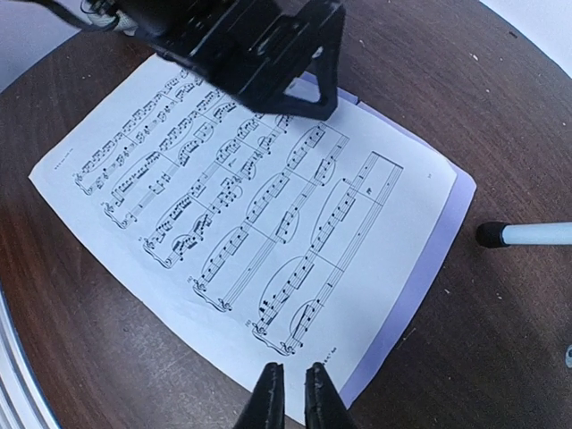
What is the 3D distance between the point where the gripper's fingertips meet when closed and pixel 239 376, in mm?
90

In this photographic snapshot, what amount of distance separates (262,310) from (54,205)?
0.629 ft

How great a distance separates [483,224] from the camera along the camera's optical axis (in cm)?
19.2

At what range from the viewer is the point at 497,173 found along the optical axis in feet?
0.715

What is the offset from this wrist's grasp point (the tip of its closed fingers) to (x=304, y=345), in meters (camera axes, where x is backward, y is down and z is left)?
(-0.079, 0.026, -0.007)

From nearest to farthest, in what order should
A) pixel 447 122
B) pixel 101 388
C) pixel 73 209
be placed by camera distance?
pixel 101 388, pixel 73 209, pixel 447 122

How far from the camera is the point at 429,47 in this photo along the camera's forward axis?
27.2 cm

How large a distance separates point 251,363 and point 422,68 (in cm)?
29.4

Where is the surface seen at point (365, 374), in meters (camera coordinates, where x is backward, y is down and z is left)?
(-0.165, 0.100, -0.046)

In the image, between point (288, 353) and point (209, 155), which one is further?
point (209, 155)

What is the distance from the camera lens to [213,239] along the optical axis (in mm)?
192

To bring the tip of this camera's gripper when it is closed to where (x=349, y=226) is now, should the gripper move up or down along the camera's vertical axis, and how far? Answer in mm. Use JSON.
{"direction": "up", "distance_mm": 45}

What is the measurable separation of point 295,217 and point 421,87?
176 mm

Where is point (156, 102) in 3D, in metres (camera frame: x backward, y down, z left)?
(-0.233, -0.095, 0.115)

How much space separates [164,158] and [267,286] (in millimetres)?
122

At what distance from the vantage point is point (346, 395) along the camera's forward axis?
0.527ft

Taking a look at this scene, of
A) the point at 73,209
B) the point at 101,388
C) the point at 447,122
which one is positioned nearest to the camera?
the point at 101,388

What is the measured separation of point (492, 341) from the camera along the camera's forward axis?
171 millimetres

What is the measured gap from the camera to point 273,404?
67mm

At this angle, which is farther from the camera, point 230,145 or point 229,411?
point 230,145

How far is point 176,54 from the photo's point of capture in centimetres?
11.4

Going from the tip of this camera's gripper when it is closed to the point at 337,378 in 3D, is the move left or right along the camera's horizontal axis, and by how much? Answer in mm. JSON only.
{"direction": "right", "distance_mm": 27}

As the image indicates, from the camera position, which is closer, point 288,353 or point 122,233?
point 288,353

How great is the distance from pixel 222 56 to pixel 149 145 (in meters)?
0.132

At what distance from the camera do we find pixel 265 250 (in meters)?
0.191

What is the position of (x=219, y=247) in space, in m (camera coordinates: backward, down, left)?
(-0.191, 0.022, 0.046)

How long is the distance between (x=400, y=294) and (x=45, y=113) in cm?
36.8
